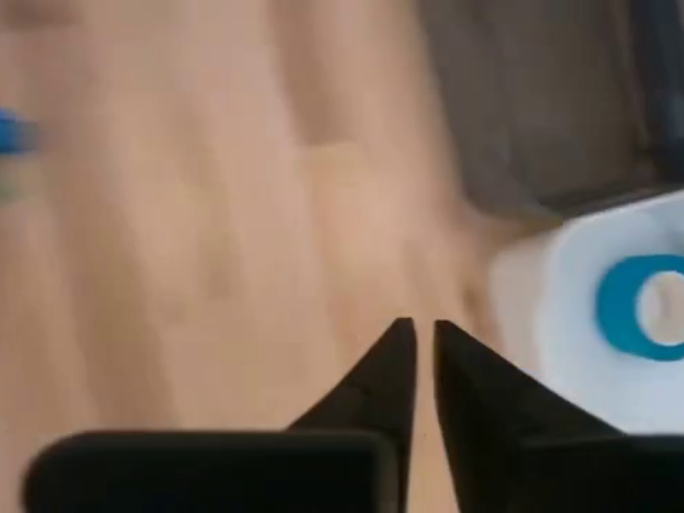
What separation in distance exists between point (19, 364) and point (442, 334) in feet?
0.785

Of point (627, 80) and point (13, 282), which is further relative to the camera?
point (627, 80)

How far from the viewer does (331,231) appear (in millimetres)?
262

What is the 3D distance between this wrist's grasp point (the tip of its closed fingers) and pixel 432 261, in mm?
163

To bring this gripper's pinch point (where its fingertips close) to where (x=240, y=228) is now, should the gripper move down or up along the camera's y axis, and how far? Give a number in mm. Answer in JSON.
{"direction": "up", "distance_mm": 34}

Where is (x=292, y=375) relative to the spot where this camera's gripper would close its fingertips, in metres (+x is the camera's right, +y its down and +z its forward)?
(-0.046, 0.046, 0.150)

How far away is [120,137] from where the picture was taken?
0.253 meters

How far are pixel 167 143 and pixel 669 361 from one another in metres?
0.325

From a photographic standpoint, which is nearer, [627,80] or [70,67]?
[70,67]

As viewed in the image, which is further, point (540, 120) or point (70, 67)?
point (540, 120)

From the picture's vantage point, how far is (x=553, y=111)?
0.274 meters

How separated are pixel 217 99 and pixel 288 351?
0.142m

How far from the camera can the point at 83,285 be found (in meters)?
0.250

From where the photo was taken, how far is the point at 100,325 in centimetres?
25.0

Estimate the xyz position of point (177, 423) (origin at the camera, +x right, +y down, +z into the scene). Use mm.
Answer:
(-86, 88, 252)

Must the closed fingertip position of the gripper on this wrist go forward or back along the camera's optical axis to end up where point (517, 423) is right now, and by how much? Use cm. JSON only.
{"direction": "back", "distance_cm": 4.9}

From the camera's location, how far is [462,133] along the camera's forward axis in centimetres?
26.8

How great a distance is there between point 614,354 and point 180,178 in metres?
0.275

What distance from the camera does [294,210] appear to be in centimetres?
26.0

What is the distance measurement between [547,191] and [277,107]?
6.55 inches

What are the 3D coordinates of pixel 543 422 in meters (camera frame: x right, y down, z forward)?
(0.026, 0.022, 0.058)

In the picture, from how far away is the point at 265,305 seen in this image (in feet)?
0.845

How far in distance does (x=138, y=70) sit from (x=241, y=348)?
157 mm

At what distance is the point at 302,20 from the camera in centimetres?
26.3

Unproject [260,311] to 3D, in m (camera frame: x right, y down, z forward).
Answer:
(-0.044, 0.030, 0.257)
